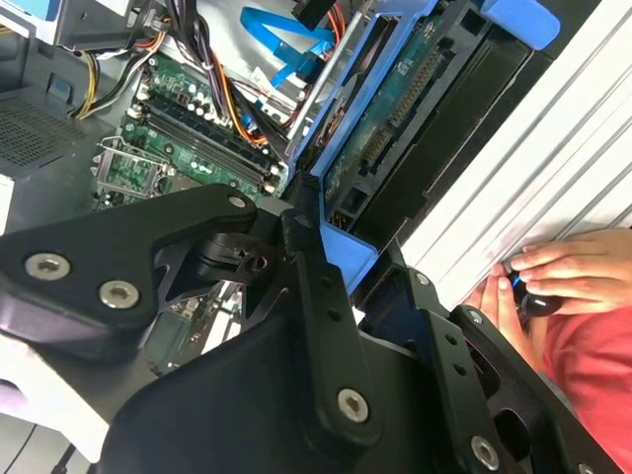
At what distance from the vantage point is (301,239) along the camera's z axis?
0.364 feet

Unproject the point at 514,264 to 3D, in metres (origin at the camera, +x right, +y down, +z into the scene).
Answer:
(0.234, 0.035, 0.454)

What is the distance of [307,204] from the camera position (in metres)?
0.136

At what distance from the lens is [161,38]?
13.65 inches

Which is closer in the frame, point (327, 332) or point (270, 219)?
point (327, 332)

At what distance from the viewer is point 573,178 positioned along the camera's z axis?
16.52 inches

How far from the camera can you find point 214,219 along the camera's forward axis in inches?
3.95

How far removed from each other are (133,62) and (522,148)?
0.398 m

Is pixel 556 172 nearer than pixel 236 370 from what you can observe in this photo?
No

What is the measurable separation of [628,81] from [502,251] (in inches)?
8.18

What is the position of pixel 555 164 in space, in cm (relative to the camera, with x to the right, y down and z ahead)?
(25.7, -7.4, 41.4)

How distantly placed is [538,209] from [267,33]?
36.1cm

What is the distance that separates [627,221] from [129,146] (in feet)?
1.820

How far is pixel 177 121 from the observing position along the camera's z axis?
37.7 cm

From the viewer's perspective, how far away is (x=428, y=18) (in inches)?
4.66

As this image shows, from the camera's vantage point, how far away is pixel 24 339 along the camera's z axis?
2.52 inches

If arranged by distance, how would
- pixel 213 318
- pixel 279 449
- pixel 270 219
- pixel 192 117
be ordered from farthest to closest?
pixel 213 318 > pixel 192 117 > pixel 270 219 > pixel 279 449

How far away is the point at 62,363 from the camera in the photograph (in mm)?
64

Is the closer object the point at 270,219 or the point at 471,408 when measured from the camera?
the point at 471,408

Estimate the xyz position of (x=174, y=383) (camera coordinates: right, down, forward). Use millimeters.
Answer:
(-23, 24, 63)

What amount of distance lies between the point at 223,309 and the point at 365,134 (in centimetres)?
42.3

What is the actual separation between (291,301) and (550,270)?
418 mm

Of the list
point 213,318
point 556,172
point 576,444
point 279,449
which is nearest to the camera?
point 279,449
